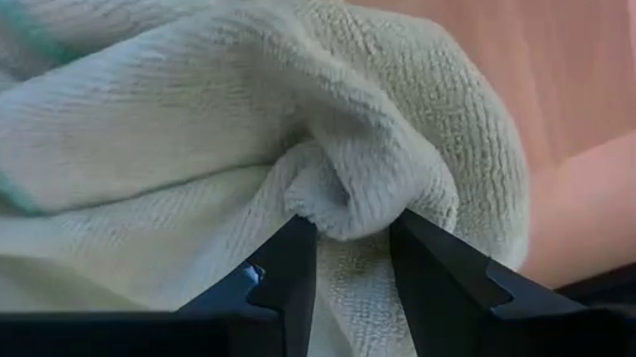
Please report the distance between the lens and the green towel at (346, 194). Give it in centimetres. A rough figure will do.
10 centimetres.

